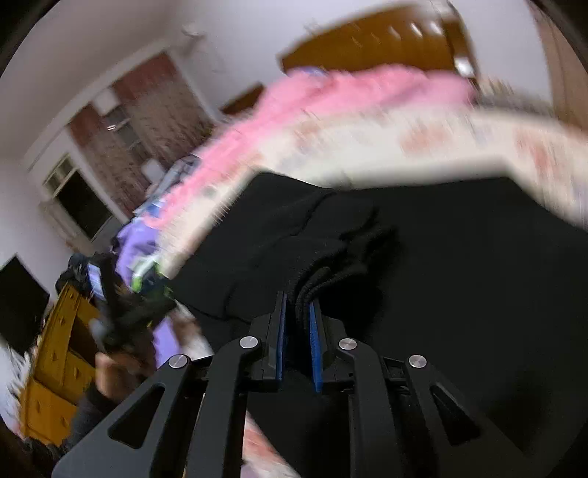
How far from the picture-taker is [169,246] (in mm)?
446

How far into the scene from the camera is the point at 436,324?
0.120 metres

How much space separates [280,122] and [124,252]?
91.0 cm

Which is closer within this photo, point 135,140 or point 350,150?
point 350,150

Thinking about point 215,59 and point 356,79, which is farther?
point 215,59

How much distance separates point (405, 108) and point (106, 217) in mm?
4389

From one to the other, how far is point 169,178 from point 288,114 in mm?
687

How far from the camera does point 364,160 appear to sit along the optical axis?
0.320 m

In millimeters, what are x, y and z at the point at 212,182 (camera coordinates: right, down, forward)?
(-225, -167, 573)

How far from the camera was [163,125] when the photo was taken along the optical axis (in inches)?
127.26

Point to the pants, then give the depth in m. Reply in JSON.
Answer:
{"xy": [330, 257], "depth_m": 0.142}

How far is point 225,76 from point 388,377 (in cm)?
381.4

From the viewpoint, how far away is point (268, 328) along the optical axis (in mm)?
93

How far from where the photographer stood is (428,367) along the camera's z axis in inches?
2.42

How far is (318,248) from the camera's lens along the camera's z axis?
15.1 cm

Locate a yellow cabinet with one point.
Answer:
[55, 353]

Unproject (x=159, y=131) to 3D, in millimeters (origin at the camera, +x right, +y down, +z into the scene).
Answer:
(-2476, -2047, 3228)

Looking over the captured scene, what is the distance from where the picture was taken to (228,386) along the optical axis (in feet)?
0.187

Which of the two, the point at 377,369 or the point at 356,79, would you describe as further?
the point at 356,79
